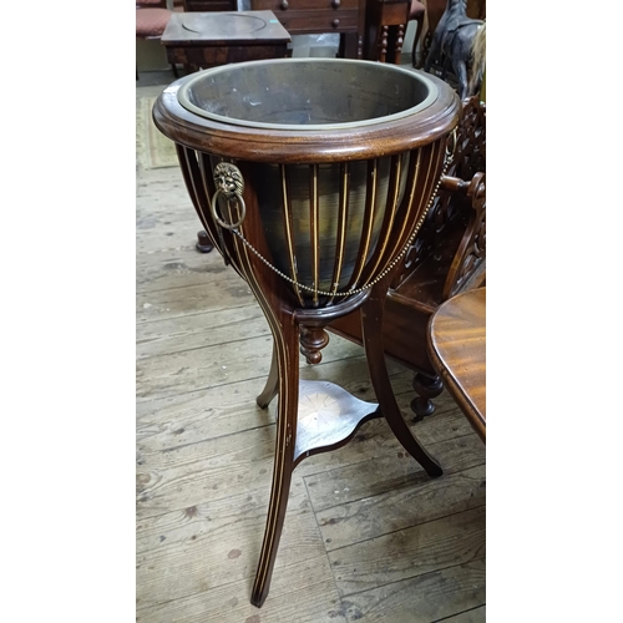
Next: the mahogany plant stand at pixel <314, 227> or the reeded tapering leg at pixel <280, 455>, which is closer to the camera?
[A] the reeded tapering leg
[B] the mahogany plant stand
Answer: B
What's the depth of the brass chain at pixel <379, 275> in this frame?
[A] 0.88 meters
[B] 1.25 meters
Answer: B
